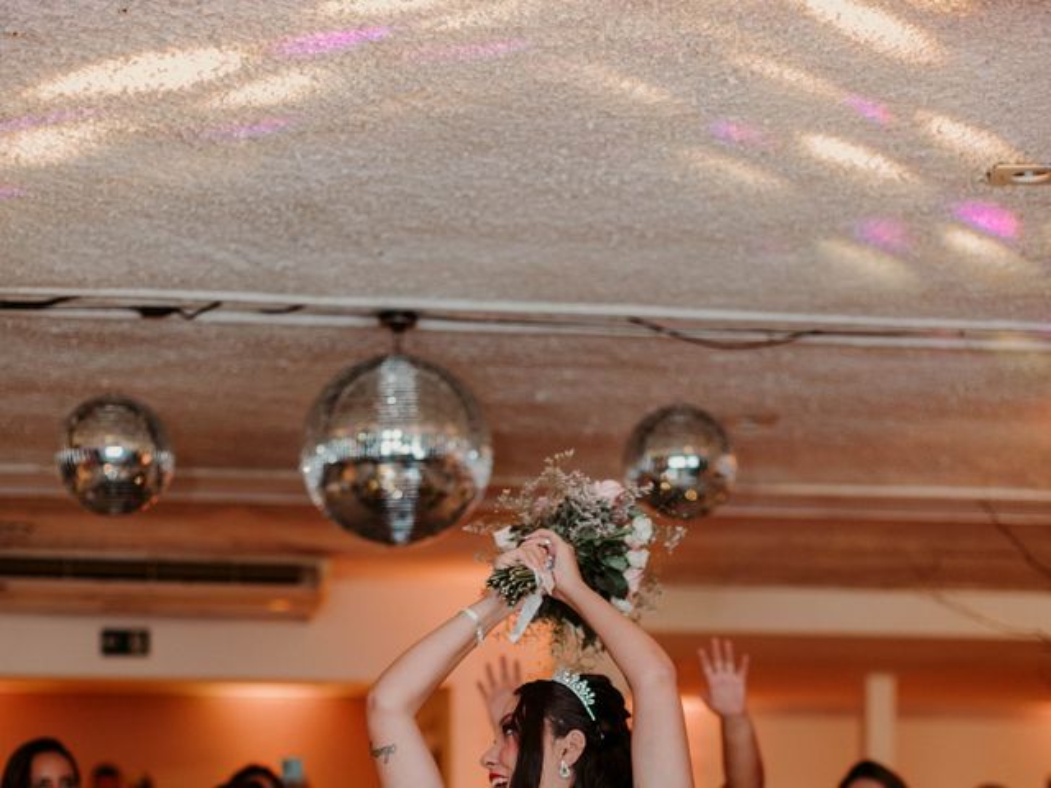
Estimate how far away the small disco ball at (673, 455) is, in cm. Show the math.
Opposite edges: (683, 403), (683, 521)
Real span ~ 26.1 cm
Span in the image = 521 - 403 = 118 px
Focal length ~ 1930 px
Depth = focal length * real span / span in the image = 1930 * 26.1 / 118 = 426.9 cm
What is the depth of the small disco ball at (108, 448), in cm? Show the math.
Opposite edges: (115, 395), (115, 516)
Real span ~ 25.8 cm
Span in the image = 516 - 395 = 121 px
Depth = focal length * real span / span in the image = 1930 * 25.8 / 121 = 411.5 cm
